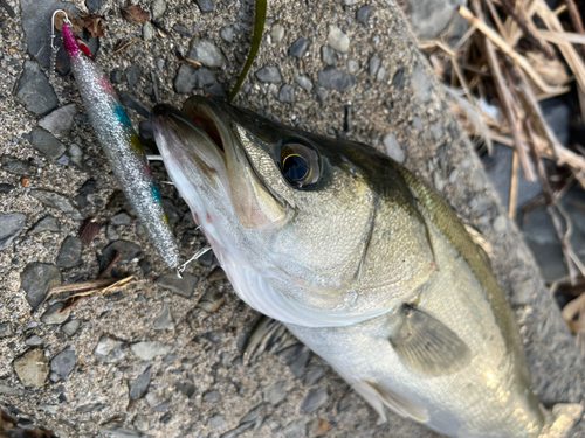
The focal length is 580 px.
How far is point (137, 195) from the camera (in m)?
0.223
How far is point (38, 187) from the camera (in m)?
0.232
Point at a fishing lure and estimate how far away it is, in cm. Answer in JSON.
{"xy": [122, 148], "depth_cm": 21.6}
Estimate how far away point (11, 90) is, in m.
0.222
